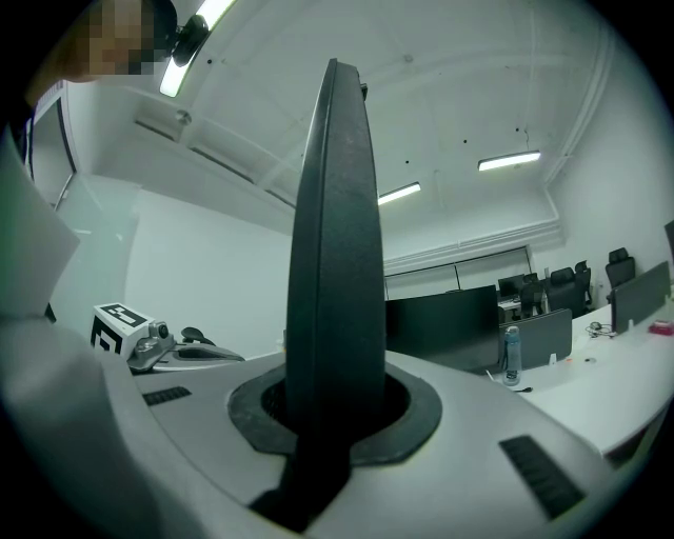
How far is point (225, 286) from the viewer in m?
1.767

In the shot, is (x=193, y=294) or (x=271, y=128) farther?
(x=271, y=128)

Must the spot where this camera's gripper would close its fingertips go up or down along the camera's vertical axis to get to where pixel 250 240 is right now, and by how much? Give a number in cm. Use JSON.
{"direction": "up", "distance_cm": 46.2}

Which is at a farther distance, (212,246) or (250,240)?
(250,240)

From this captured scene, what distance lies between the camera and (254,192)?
95.80 inches

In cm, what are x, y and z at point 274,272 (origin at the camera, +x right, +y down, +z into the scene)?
(-106.4, 8.3, 248.9)

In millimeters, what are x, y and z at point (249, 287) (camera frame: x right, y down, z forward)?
(-1268, 293, 2048)

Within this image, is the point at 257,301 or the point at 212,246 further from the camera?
the point at 257,301

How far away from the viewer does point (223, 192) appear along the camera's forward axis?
197.1cm

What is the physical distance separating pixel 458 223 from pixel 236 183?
4327 mm

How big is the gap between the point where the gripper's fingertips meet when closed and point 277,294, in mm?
2547

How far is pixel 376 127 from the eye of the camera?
1.836m

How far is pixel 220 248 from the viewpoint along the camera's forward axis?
1.815m

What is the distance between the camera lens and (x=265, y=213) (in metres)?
2.620

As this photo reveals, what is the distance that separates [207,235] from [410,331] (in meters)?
2.367

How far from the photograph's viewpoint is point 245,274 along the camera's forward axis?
6.764 ft

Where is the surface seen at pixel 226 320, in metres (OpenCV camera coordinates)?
(-1.382, 0.658, 1.663)

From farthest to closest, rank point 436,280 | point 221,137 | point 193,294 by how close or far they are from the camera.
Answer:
point 436,280, point 221,137, point 193,294

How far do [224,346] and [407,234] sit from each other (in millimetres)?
3981

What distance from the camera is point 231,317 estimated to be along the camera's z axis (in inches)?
67.74

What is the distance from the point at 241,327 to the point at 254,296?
47.2 centimetres

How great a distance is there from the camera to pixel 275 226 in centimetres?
274.1

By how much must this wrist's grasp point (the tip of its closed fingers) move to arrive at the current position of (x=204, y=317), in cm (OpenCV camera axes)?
(-152.7, 52.2, 134.4)

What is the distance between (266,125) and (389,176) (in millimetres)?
2275

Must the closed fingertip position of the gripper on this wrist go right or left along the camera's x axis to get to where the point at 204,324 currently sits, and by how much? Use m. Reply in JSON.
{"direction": "left", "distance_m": 1.517}

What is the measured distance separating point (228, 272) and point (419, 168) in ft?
11.814

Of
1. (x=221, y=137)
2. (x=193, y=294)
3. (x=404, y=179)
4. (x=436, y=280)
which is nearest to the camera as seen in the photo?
(x=193, y=294)
